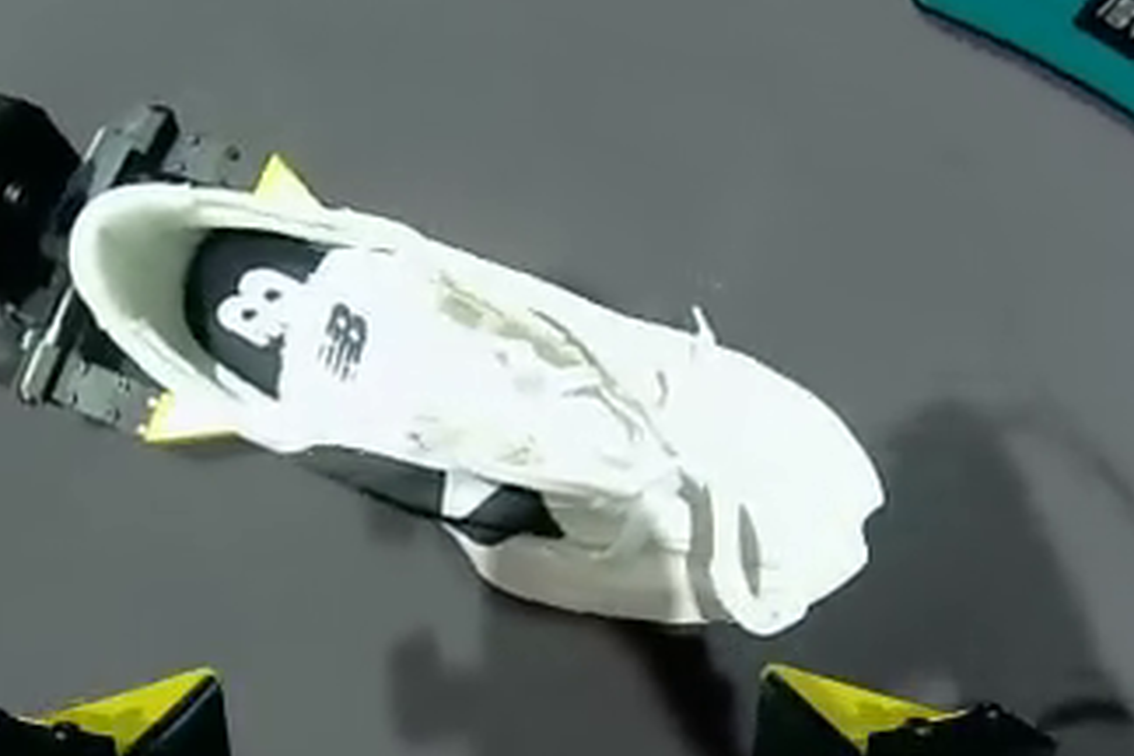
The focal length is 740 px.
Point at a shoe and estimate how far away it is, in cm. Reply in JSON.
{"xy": [621, 467], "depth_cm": 21.2}
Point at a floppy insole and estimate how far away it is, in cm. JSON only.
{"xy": [246, 274], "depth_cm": 26.8}
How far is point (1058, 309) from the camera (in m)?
0.282
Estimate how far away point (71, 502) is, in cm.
31.4
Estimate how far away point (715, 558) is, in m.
0.228
